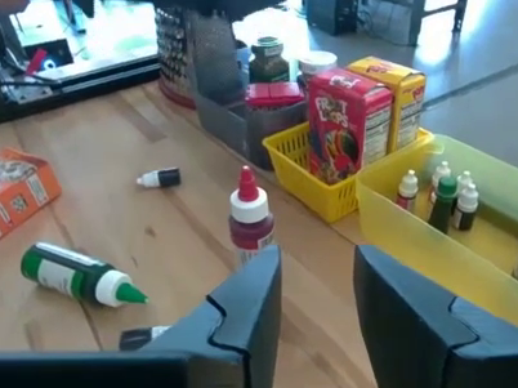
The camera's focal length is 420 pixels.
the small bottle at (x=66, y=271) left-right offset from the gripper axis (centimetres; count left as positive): +18.8
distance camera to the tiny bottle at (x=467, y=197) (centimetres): 38.6
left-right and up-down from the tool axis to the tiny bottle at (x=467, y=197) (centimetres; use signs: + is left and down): -15.7, +8.2
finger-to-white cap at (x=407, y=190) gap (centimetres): 32.0
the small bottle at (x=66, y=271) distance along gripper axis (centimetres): 19.8
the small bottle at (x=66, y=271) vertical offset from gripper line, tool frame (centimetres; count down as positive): +12.0
